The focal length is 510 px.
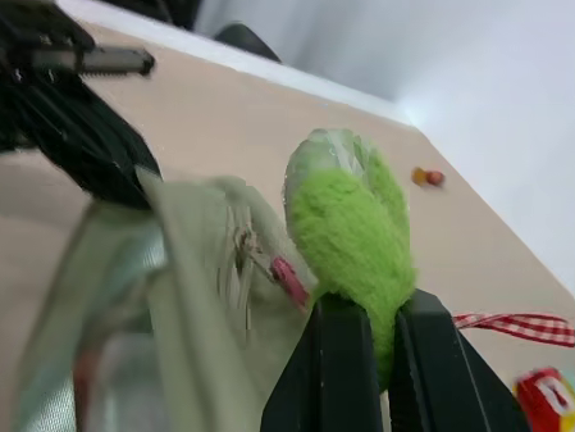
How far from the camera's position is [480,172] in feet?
2.668

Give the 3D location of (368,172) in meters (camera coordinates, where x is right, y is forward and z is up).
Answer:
(0.015, 0.093, 0.008)

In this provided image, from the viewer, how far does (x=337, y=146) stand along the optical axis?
0.097m

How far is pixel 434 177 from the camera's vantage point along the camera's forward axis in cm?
74.0

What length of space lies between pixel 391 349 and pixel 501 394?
0.062ft

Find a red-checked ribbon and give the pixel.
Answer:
[518,324]

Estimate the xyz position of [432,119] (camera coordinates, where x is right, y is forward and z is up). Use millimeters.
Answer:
(263, 920, 175)

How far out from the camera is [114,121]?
0.208 meters

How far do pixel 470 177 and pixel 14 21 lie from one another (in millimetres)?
751

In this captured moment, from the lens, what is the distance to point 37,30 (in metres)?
0.205

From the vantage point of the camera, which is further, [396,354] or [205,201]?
[205,201]

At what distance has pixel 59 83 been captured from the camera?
209 millimetres

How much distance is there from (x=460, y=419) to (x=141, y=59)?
230 mm

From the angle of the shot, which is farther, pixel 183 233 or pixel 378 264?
pixel 183 233

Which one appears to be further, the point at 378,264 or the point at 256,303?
the point at 256,303

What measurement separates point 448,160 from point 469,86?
0.421ft

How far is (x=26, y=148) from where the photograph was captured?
0.220 metres

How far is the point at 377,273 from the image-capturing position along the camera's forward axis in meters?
0.082
